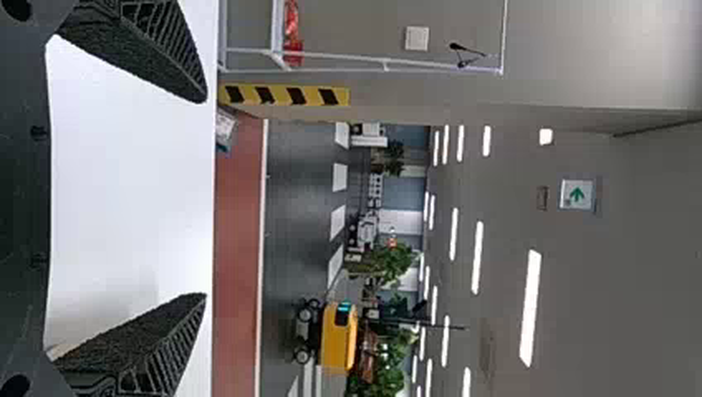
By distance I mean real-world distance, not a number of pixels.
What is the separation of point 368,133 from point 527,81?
755.5 centimetres

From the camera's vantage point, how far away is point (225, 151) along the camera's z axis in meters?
2.107

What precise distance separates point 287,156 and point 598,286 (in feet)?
9.866

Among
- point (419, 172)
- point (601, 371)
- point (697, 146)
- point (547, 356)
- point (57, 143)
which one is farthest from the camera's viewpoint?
point (419, 172)

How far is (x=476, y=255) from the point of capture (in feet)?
20.822

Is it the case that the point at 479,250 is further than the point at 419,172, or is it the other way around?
the point at 419,172

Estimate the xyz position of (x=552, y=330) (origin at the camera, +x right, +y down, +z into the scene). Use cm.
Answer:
(192.6, 127.8, 340.8)

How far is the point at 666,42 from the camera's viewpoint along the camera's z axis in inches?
71.23

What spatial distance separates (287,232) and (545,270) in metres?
2.745

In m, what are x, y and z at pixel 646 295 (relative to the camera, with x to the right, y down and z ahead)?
(1.838, 0.613, 2.208)

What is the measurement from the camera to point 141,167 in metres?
0.381

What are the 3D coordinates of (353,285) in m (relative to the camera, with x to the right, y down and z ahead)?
(0.059, 2.314, 9.384)

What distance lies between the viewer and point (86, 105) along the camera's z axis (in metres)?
0.310

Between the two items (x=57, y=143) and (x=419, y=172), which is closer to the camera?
(x=57, y=143)

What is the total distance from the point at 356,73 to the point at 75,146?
5.984ft

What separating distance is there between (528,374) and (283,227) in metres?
3.095

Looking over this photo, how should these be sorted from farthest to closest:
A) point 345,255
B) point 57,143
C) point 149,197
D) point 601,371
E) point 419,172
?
point 419,172
point 345,255
point 601,371
point 149,197
point 57,143

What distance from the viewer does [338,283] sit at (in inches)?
302.68

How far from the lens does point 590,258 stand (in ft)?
9.315

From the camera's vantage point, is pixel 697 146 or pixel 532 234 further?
pixel 532 234

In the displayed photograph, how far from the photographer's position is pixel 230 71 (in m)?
2.053

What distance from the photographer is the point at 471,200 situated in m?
7.295

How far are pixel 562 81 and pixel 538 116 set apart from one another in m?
0.311
